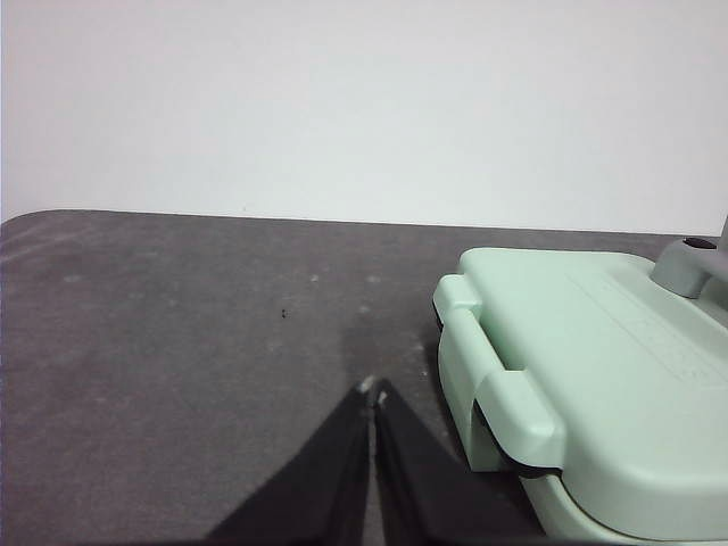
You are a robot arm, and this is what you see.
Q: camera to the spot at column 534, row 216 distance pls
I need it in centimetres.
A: approx. 77 centimetres
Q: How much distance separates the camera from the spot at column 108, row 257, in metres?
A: approx. 0.55 metres
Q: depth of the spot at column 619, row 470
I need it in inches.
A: approx. 8 inches
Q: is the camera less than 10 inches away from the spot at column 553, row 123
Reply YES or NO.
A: NO
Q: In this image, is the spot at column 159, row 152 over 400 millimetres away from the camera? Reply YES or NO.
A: YES
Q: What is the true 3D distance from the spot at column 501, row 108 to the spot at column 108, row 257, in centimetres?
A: approx. 52 centimetres
